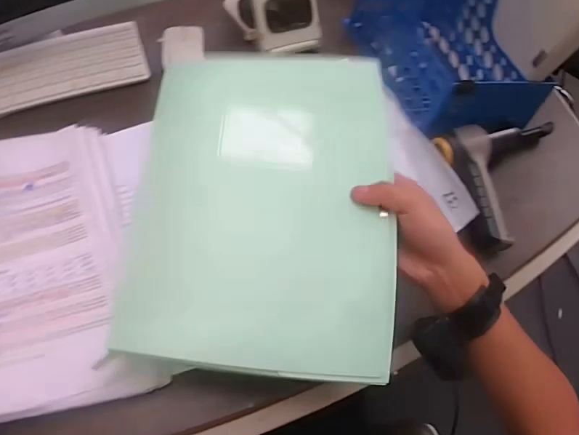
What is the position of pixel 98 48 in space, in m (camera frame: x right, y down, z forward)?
(-0.270, -0.253, 0.578)

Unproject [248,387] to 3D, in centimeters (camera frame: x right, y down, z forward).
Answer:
(-3.5, 16.6, 41.6)

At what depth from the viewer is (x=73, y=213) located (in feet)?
1.41

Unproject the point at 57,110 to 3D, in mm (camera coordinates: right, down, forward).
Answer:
(-316, -154, 547)

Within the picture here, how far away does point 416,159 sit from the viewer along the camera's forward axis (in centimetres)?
60.4

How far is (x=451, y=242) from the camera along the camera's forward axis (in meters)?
0.39

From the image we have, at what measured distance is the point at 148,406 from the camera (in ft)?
1.25

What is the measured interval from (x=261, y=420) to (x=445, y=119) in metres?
0.43

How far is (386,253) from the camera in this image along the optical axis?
0.39 m

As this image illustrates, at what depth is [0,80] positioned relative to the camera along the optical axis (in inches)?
20.40

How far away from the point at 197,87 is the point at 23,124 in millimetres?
277

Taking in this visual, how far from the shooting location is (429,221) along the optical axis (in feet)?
1.28

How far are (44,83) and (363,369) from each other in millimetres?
541

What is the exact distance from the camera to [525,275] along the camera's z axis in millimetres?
579

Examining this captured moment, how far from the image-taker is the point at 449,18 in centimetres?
66.1
